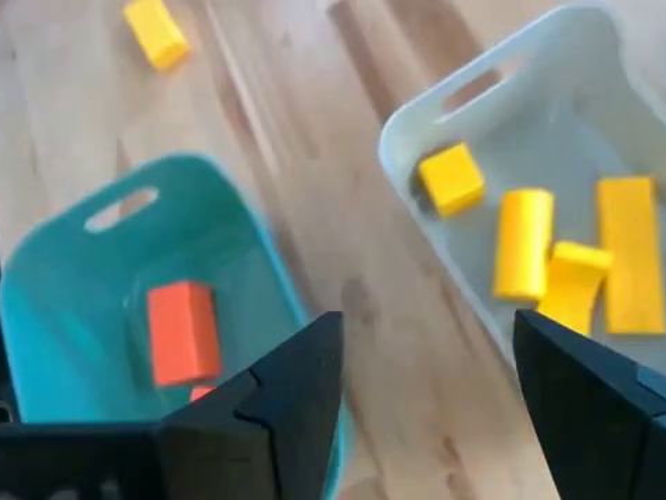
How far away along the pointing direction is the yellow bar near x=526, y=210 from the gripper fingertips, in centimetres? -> around 15.0 cm
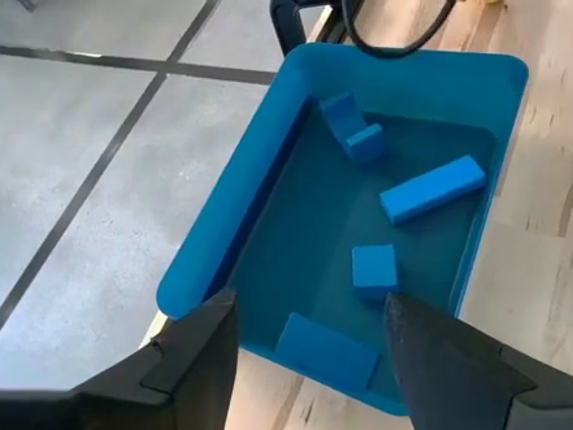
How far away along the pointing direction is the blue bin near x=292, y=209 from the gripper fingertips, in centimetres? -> around 25.2 cm
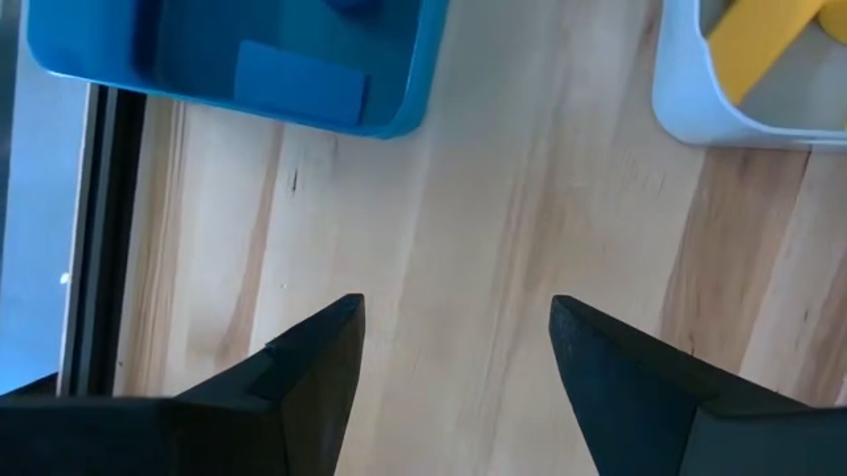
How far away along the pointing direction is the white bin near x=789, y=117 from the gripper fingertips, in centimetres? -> around 10.9 cm
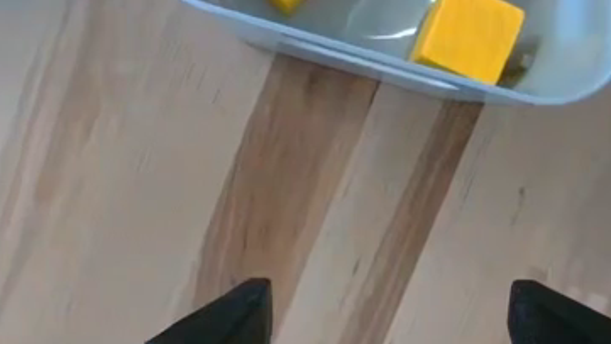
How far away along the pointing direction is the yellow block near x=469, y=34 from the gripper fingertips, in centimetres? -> around 10.7 cm
